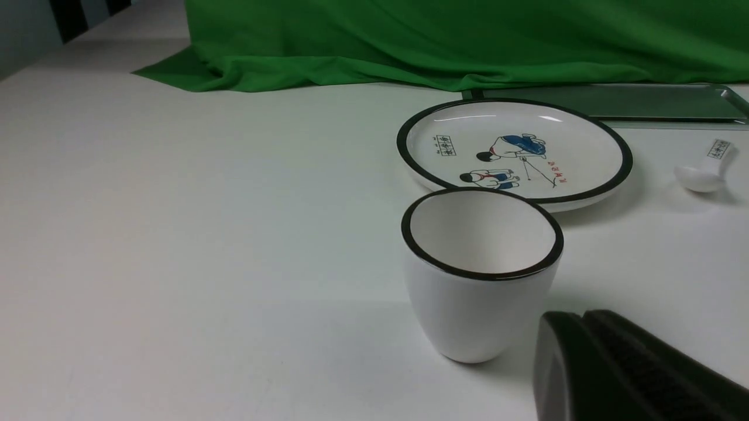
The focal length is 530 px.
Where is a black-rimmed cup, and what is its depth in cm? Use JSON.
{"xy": [476, 292], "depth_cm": 23.0}
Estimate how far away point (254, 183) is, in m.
0.450
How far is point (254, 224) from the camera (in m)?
0.400
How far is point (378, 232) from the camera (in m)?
0.389
